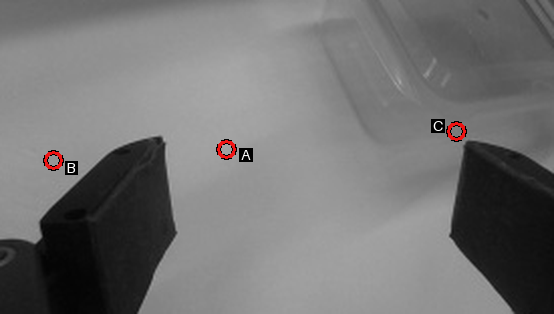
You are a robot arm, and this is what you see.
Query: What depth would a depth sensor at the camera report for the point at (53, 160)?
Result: About 156 millimeters.
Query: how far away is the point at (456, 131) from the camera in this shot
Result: About 249 millimeters.
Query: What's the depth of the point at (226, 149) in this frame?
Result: About 185 millimeters.
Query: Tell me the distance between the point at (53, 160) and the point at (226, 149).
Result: About 65 millimeters.
